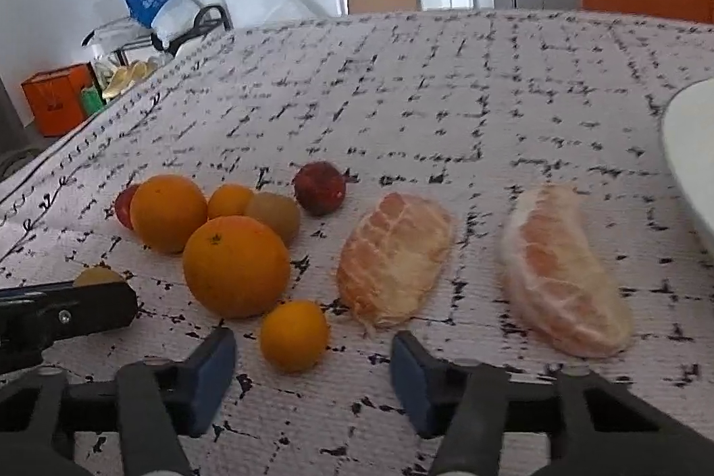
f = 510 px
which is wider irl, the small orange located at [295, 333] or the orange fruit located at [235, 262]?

The orange fruit.

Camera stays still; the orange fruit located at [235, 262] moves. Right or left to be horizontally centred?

Right.

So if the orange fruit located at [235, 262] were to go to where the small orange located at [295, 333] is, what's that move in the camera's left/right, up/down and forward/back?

Right 0.023m; down 0.023m; back 0.017m.

